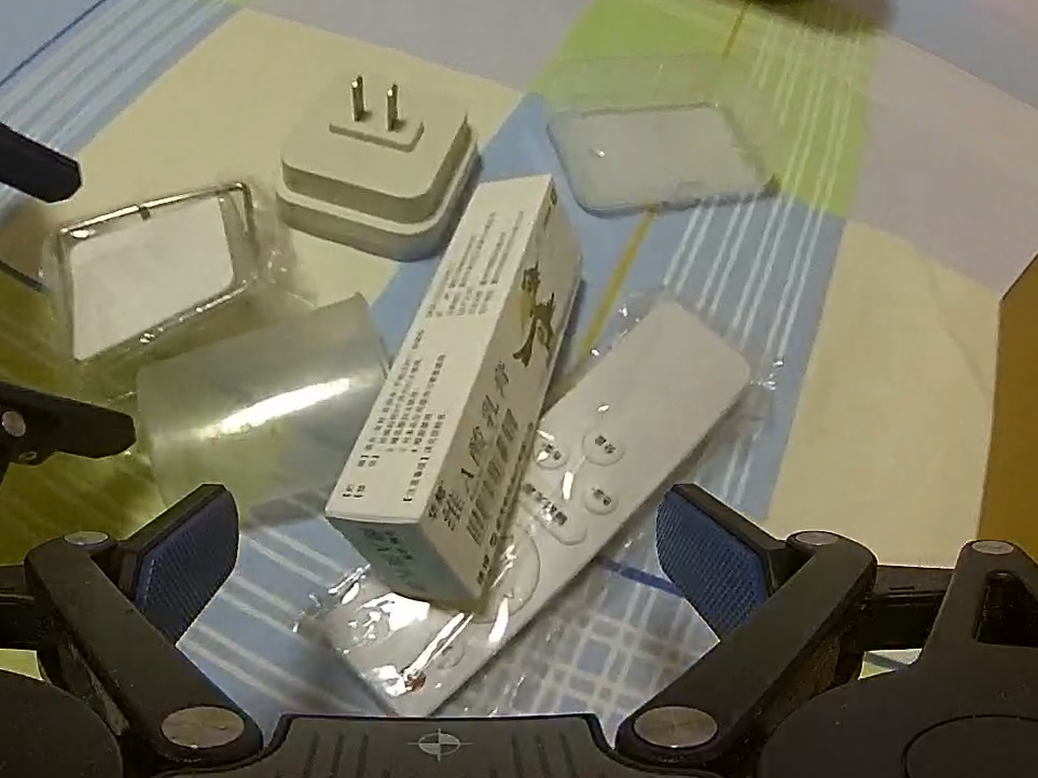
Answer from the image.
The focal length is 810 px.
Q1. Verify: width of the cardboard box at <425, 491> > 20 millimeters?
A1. Yes

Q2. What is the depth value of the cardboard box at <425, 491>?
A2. 0.172 meters

